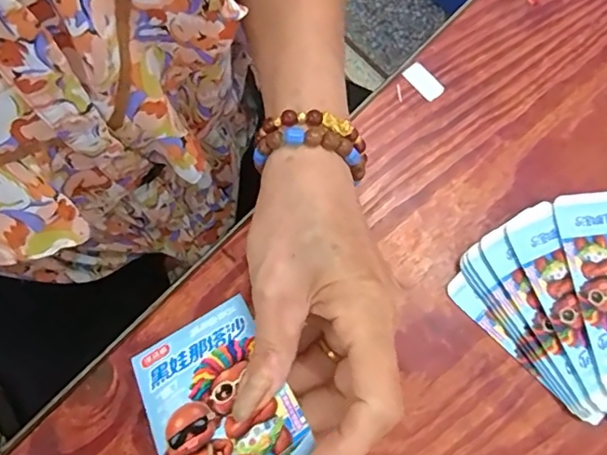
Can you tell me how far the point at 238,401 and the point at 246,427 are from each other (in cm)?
1.2

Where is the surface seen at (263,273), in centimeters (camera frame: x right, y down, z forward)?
(-1.8, 2.0, 23.5)

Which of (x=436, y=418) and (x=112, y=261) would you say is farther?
(x=112, y=261)

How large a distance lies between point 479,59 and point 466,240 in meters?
0.149

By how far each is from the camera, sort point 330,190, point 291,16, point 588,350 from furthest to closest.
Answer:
1. point 588,350
2. point 291,16
3. point 330,190

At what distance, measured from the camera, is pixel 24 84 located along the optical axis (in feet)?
0.730

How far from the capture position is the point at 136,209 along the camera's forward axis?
15.69 inches

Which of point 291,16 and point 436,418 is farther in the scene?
point 436,418

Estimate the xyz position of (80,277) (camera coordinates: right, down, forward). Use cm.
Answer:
(-17.3, 3.9, 42.0)

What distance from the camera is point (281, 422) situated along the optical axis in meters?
0.232

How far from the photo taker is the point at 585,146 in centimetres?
40.8

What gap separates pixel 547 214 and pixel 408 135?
11.6 centimetres

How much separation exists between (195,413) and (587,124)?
35.6cm

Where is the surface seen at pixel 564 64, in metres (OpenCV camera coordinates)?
(0.209, -0.130, 0.426)

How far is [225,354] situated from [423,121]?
0.798 feet

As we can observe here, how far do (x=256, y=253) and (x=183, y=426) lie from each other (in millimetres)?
85

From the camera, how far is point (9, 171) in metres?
0.246

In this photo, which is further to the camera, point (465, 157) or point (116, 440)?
point (465, 157)

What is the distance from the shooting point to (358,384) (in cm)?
21.0

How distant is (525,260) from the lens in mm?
366

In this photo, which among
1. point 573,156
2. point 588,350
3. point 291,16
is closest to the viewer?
point 291,16

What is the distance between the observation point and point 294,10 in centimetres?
28.5

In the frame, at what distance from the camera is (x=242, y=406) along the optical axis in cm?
23.8
